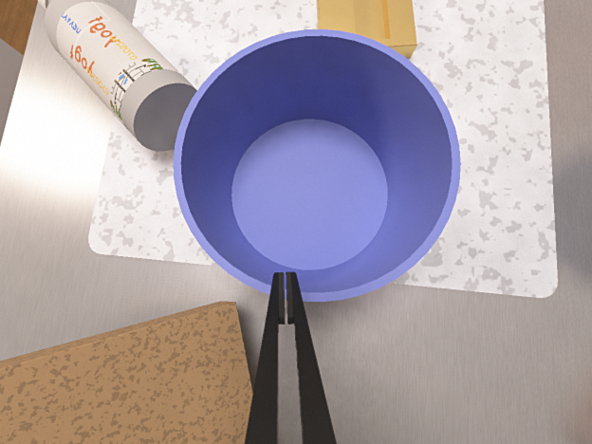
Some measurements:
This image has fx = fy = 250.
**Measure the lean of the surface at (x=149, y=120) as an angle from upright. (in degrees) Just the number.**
0

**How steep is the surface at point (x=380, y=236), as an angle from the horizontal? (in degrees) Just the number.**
75

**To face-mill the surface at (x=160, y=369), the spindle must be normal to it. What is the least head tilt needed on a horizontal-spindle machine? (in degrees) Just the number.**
58

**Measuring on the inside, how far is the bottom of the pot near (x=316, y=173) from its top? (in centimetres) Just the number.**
7

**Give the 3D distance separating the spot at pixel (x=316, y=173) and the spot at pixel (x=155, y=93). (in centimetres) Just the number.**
13

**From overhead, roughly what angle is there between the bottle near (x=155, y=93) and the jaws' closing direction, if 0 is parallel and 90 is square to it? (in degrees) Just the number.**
49

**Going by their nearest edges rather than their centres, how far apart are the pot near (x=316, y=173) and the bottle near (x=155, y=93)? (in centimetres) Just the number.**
4

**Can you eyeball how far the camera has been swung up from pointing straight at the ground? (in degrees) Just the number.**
9

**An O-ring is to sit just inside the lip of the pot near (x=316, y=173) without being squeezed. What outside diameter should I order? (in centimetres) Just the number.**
15

